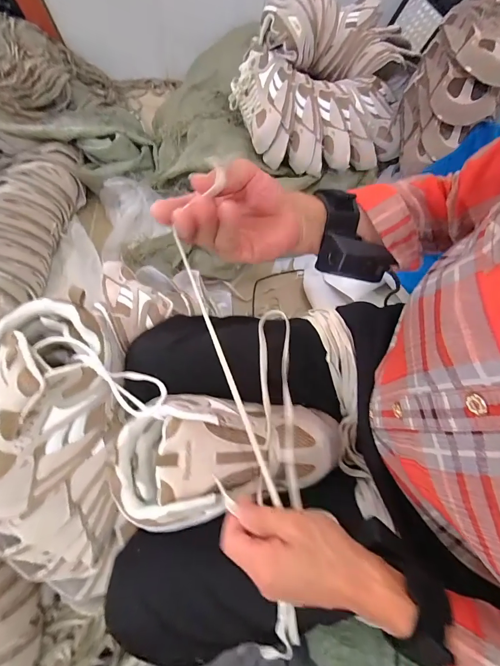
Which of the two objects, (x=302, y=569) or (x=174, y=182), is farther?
(x=174, y=182)

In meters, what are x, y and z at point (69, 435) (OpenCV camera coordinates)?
(-0.200, 0.106, 0.401)

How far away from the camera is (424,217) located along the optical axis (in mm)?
298

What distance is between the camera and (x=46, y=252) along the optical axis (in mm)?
846

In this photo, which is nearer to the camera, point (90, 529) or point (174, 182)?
point (90, 529)

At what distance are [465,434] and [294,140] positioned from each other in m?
0.685

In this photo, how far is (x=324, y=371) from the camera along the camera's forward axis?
47.8 centimetres

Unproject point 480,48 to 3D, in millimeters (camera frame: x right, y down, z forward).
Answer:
(401, -499, 486)

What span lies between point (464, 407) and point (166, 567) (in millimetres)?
312

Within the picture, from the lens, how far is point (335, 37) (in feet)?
2.212

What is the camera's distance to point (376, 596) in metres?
0.258

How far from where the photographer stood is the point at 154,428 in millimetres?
402

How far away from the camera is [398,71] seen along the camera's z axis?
79.4cm

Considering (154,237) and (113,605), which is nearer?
(113,605)

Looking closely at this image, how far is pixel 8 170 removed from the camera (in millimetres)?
777

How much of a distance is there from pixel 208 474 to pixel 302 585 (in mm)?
122

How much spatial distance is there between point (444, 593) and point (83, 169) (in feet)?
3.422

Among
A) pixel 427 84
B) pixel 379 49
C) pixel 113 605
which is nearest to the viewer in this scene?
pixel 113 605

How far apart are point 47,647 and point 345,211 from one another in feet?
2.713

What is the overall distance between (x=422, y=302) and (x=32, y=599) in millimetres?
793

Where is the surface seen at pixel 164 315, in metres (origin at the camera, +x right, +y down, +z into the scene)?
(-0.148, -0.044, 0.594)

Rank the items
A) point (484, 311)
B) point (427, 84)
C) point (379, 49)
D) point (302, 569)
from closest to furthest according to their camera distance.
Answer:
point (484, 311)
point (302, 569)
point (427, 84)
point (379, 49)

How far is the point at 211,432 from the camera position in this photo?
1.169 ft
